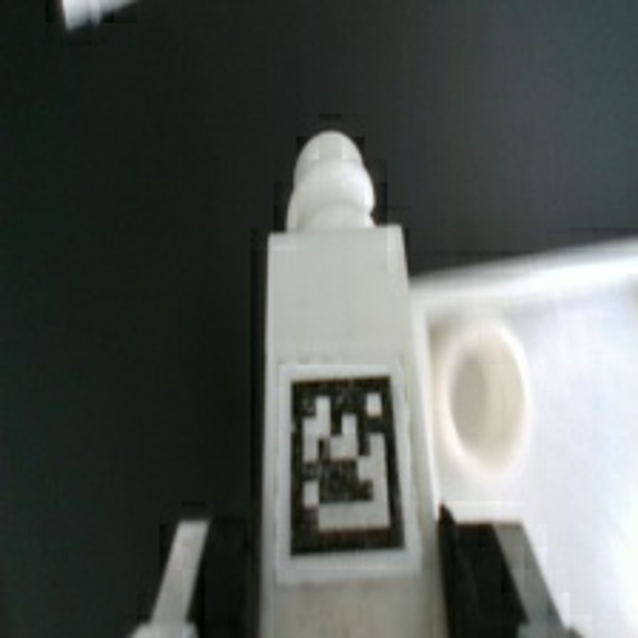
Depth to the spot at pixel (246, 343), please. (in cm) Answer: 18.1 cm
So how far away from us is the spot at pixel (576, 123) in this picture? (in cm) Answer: 19.4 cm
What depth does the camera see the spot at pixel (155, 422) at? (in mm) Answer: 177 mm
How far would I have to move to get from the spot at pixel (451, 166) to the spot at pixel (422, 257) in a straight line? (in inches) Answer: 1.0 in
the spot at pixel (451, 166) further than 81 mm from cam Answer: yes
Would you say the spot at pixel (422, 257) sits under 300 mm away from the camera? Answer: yes
